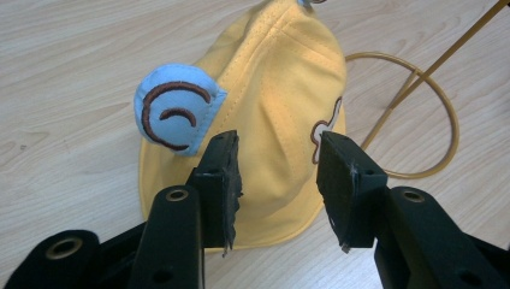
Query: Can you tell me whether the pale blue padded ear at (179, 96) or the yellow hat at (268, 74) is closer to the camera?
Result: Comparing how far the pale blue padded ear at (179, 96) and the yellow hat at (268, 74) are from the camera, the nearer is the pale blue padded ear.
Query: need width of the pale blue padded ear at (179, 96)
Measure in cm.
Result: A gripper closing on the pale blue padded ear at (179, 96) needs an opening of about 3.7 centimetres.
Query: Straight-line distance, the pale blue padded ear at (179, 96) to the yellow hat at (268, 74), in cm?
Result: The 3D distance between the pale blue padded ear at (179, 96) and the yellow hat at (268, 74) comes to 6.1 centimetres.
